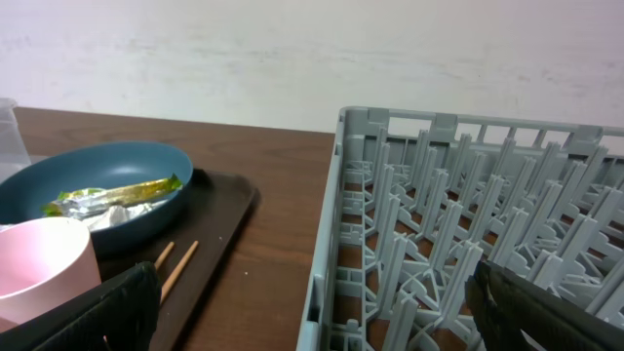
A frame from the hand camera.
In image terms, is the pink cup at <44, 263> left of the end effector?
Yes

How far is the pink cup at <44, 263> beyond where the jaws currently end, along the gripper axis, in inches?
Approximately 4.5 inches.

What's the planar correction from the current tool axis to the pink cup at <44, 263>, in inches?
8.0 inches left; 3.5 inches down.

